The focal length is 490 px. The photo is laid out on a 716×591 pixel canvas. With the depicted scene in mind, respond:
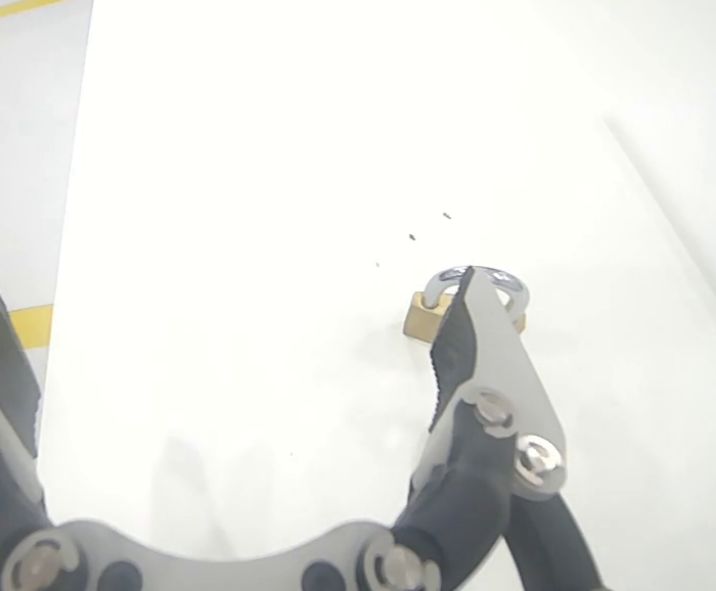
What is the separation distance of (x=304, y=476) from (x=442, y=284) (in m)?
0.099

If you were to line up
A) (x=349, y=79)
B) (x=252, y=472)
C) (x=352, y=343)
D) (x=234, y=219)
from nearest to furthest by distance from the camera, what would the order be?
1. (x=252, y=472)
2. (x=352, y=343)
3. (x=234, y=219)
4. (x=349, y=79)

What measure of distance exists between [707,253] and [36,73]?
5.917ft

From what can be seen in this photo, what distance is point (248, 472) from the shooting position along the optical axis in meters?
0.214

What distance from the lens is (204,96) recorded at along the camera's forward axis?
0.315 m

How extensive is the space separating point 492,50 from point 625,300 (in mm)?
184

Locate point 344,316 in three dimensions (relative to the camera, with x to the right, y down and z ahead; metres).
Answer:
(-0.007, 0.010, 0.247)

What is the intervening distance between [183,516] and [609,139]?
296 mm

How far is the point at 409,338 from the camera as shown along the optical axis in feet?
0.801

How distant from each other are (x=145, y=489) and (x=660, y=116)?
340mm

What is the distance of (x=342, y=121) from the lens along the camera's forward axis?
0.305m

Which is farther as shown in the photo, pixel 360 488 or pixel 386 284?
pixel 386 284

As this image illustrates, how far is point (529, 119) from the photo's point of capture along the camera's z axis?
30.8 centimetres

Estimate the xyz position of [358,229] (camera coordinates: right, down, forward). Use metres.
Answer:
(0.000, -0.036, 0.270)

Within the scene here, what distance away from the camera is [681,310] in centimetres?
25.5

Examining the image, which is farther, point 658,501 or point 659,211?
point 659,211

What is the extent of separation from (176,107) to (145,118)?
0.89 inches

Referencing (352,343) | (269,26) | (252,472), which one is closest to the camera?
(252,472)

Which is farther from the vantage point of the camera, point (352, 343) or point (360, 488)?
point (352, 343)

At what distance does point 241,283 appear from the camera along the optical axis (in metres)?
0.253

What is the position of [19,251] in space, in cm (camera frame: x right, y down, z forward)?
(-83.6, -10.3, 106.1)

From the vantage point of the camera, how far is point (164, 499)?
0.207m

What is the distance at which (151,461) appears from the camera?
21.2 cm
